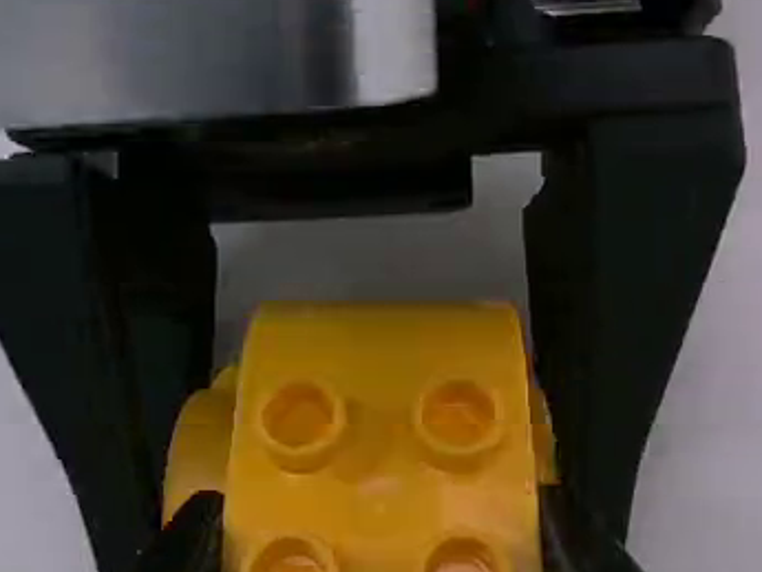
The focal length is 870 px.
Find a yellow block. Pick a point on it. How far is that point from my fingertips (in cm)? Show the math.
Where the fingertips would meet: at (393, 540), depth ≈ 9.5 cm
Yellow block: at (381, 555), depth ≈ 8.2 cm
Ahead = object depth - fingertip depth = 8.2 - 9.5 = -1.3 cm
Right of the fingertips ≈ -0.1 cm
Down from the fingertips ≈ -0.3 cm
Straight-line distance = √(ahead² + right² + down²) = √((-1.3)² + (-0.1)² + (-0.3)²) = 1.3 cm
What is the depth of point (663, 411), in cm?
15.4
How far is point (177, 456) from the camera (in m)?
0.101
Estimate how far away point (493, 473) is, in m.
0.087
